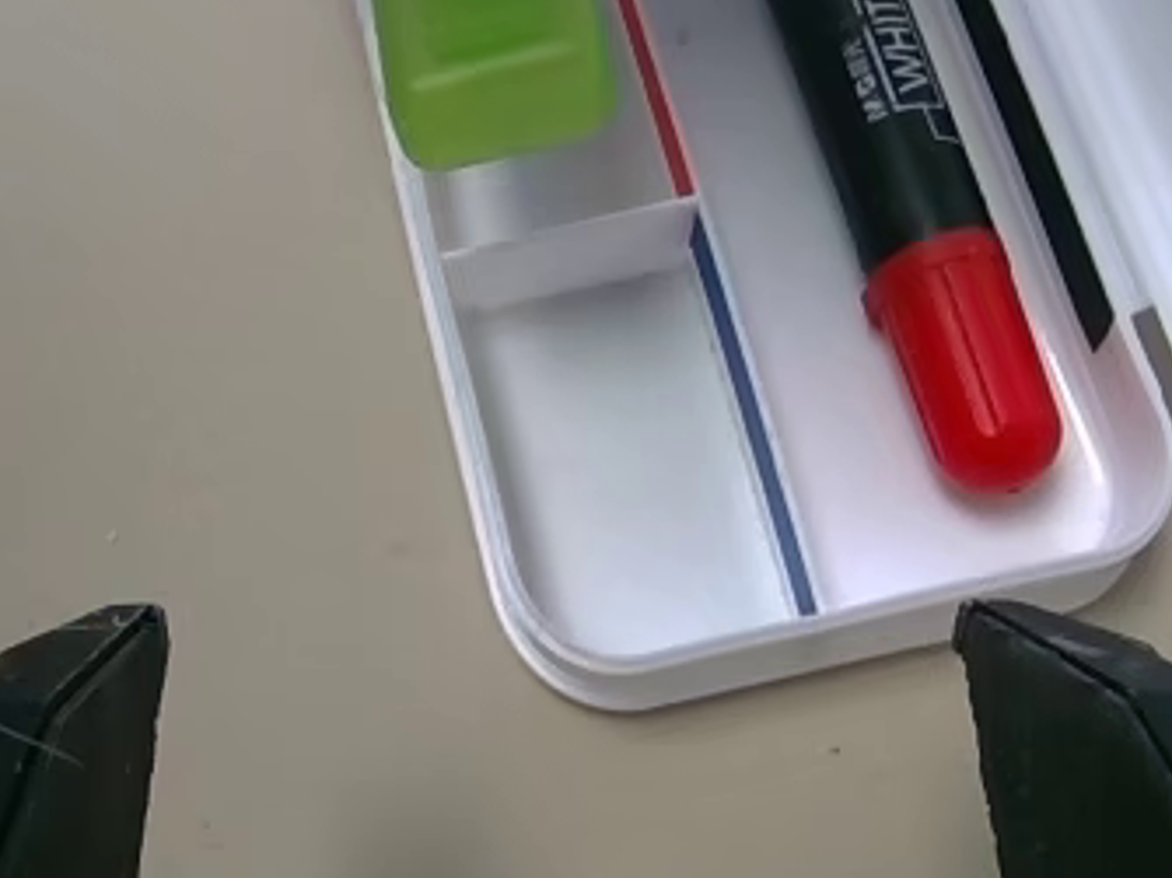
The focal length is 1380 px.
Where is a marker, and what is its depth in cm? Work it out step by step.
Pixel: (946, 313)
Edge pixels: (816, 132), (939, 90)
Span in pixels = √((939 - 816)² + (132 - 90)²) = 130 px
Real span ≈ 1.7 cm
Depth = focal length × real span / span in pixels = 1380 × 1.7 / 130 = 18.0 cm
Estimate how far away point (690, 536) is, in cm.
17.8
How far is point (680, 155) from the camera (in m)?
0.193
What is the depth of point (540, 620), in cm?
17.8
